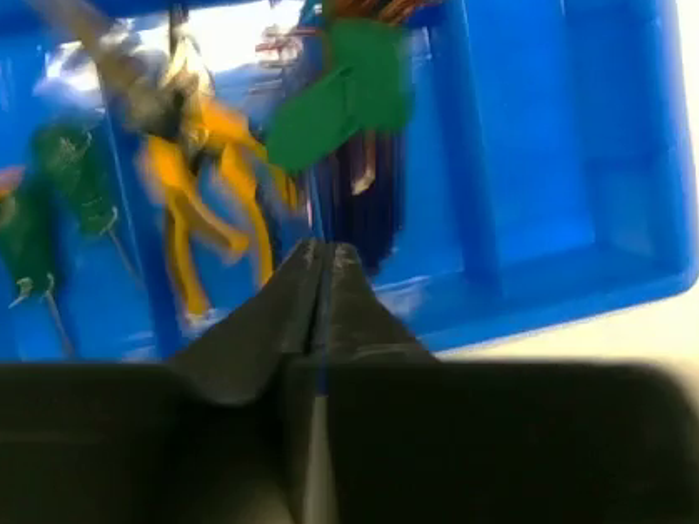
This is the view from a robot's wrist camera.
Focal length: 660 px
> Is the green-handled screwdriver at (12, 209) positioned to the left or right of the gripper in this frame? Tell me briefly.
Left, as far as I can tell.
> I need to center on the blue tray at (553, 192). Shift left or right? Tell me briefly.
Right.
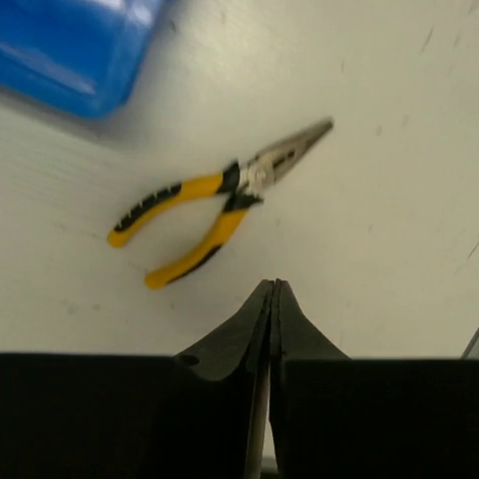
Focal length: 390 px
> Is the blue tray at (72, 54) positioned to the left or right of the gripper in this frame? Tell me briefly.
Left, as far as I can tell.
> I need to center on the pliers. Shift left or right? Tell me briefly.
Left.
